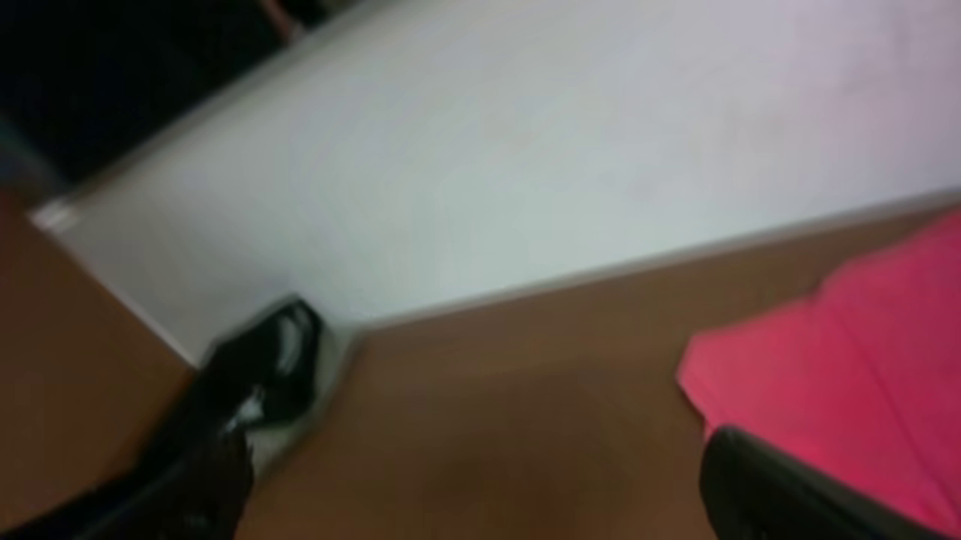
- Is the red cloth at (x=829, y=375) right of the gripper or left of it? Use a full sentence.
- Relative to the gripper, the red cloth at (x=829, y=375) is on the right.
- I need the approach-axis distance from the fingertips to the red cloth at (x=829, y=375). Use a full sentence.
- The axial distance from the jaws to the red cloth at (x=829, y=375) is 9.4 inches.
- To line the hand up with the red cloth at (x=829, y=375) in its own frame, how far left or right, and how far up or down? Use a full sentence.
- To line the gripper up with the red cloth at (x=829, y=375) in its own frame, it should move 10.9 inches to the right and 6.4 inches down.
